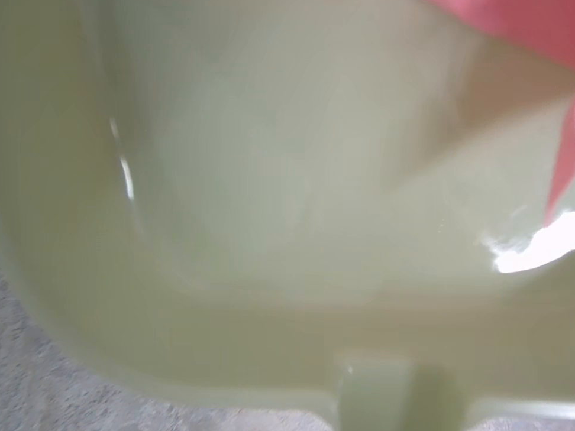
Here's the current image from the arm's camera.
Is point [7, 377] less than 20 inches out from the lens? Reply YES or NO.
YES

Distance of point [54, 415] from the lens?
7.9 inches

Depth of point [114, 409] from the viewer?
7.6 inches

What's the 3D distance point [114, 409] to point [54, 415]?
1.1 inches

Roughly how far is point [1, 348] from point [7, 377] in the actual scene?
0.5 inches

